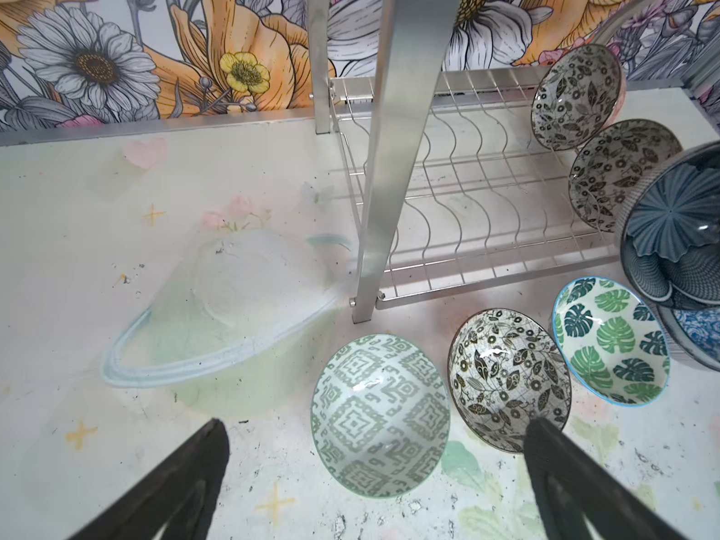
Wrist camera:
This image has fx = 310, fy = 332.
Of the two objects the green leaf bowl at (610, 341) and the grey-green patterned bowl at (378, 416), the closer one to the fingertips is the grey-green patterned bowl.
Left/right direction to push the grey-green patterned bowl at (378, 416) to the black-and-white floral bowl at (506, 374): right.
